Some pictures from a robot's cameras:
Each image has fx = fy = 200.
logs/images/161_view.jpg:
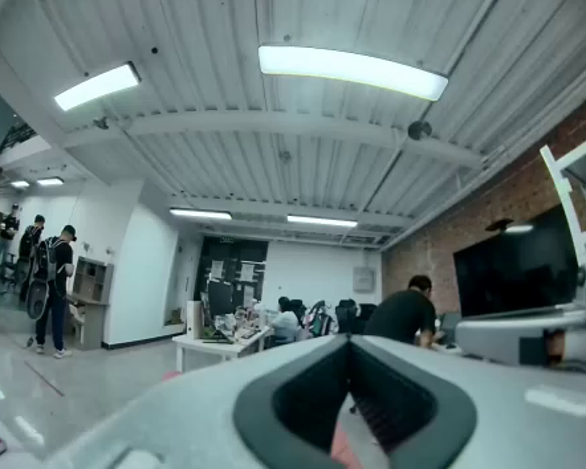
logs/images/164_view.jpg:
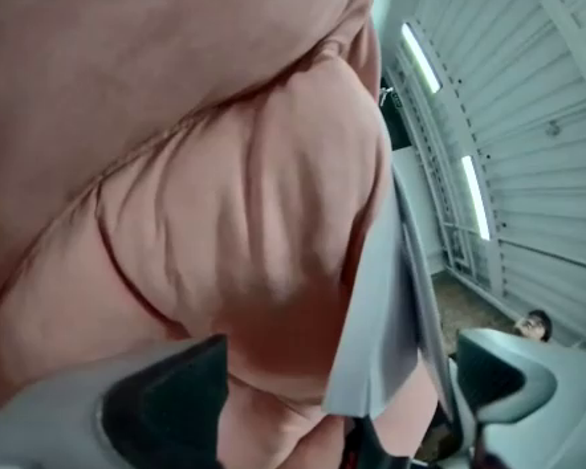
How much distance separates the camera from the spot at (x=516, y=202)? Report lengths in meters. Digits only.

1.55

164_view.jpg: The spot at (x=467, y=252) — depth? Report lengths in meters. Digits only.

2.89

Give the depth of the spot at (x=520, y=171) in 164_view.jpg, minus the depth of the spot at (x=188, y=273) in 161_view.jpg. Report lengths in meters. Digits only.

-3.65

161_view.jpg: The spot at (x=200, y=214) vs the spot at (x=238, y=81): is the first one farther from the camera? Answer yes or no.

Yes

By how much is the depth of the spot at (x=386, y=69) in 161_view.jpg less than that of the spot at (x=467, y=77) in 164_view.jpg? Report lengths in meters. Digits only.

0.62

